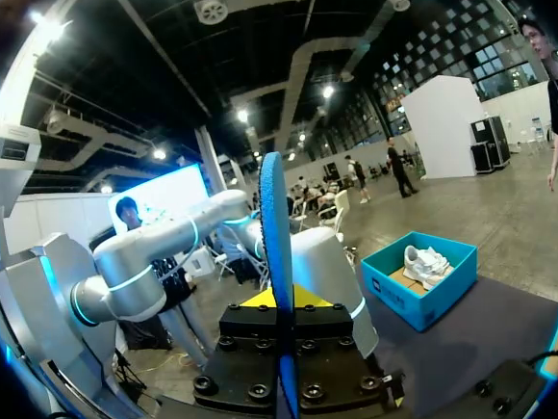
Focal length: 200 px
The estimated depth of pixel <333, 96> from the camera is 245.3 in.
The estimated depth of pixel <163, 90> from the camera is 135.8 in.
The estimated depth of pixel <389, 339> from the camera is 17.5 in.
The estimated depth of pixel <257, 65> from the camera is 162.9 in.
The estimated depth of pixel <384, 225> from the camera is 132.2 in.
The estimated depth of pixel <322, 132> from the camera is 260.5 in.
